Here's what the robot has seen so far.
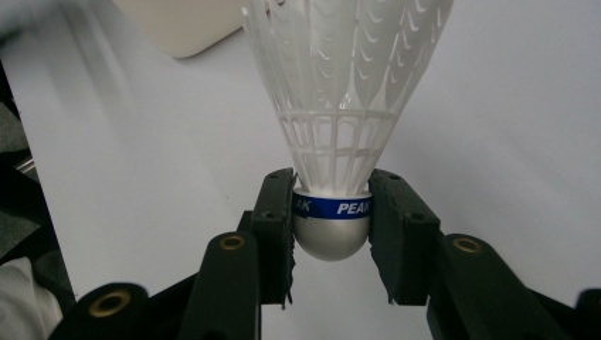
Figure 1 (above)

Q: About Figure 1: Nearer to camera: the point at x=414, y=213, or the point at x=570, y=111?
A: point at x=414, y=213
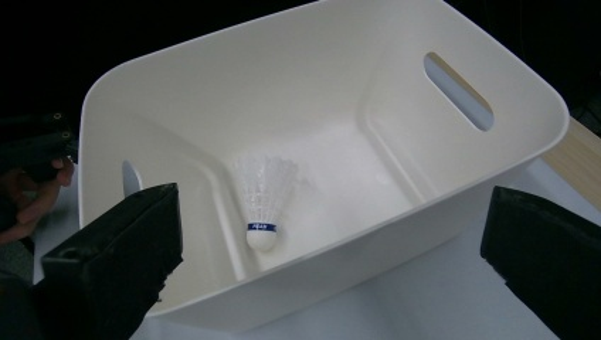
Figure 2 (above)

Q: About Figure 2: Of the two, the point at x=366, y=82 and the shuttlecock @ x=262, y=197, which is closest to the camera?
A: shuttlecock @ x=262, y=197
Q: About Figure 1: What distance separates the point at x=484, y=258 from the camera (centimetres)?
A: 6.2
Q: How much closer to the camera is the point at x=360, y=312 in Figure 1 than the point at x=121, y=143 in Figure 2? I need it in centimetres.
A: 2.9
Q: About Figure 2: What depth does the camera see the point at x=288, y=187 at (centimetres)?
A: 28.2
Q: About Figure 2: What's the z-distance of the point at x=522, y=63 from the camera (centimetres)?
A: 19.3
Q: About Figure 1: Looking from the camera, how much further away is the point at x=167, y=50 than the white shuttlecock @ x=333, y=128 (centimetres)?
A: 20.1
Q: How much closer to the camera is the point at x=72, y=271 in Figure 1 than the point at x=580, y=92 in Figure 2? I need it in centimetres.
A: 80.2
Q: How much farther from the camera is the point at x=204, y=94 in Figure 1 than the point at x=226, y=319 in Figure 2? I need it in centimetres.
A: 9.4
